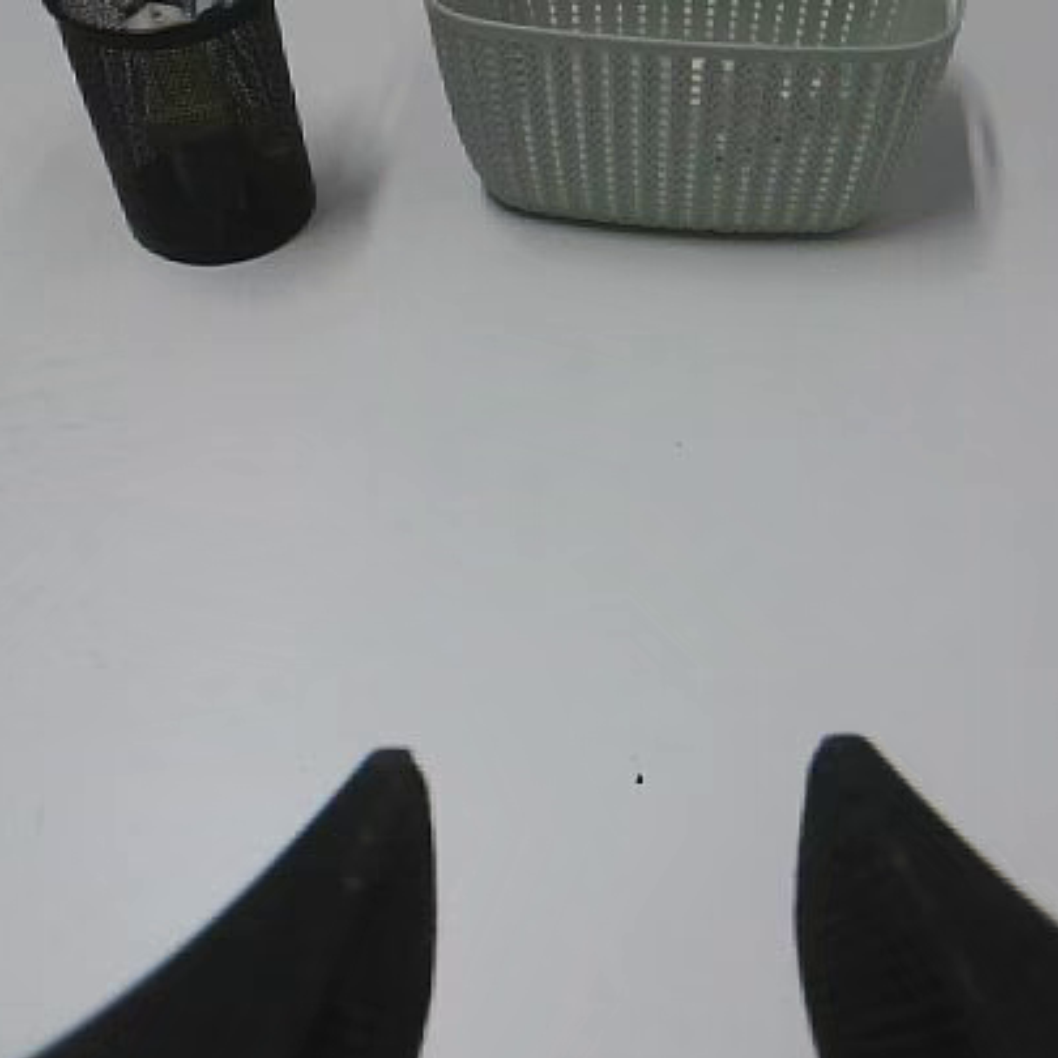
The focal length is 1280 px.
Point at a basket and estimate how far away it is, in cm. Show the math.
Location: (696, 108)
Edge pixels: (453, 118), (920, 118)
Span in the image = 920 - 453 = 467 px
Real span ≈ 18.3 cm
Depth = focal length · real span / span in the image = 1280 · 18.3 / 467 = 50.2 cm
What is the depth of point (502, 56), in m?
0.476
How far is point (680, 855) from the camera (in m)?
0.362
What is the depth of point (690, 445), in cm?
46.1
